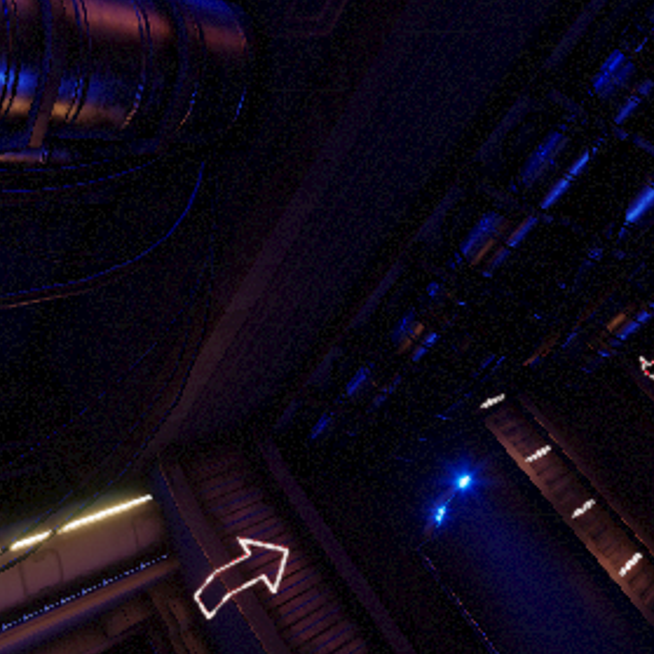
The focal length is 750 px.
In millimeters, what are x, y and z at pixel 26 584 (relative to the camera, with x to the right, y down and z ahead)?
(-4280, 3717, 10556)

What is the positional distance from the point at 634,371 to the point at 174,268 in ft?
63.4

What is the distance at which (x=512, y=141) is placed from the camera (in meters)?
11.0

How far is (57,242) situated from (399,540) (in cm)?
836

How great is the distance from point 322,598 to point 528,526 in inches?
255

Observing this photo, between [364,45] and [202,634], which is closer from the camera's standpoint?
[364,45]

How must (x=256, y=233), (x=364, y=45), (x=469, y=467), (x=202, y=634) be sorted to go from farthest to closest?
1. (x=469, y=467)
2. (x=202, y=634)
3. (x=256, y=233)
4. (x=364, y=45)

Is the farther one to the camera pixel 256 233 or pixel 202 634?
pixel 202 634

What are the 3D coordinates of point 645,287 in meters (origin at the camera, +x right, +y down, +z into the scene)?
(8.35, -0.97, 19.61)

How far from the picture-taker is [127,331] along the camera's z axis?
11884mm

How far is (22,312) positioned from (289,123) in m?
6.72

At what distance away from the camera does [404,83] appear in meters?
8.59

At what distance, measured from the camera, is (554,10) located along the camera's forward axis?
9319mm

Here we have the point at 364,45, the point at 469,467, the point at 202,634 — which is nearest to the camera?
the point at 364,45

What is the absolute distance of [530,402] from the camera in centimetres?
1997

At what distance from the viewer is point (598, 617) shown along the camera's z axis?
1593 centimetres

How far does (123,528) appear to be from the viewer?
11.8 metres

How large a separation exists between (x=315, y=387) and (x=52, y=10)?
8.08m

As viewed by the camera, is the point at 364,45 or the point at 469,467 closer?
the point at 364,45

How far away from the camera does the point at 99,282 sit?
7529mm

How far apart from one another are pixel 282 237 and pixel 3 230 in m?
4.73

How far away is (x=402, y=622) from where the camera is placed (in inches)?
519

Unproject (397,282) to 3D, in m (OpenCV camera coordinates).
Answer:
(1.16, -0.68, 12.37)
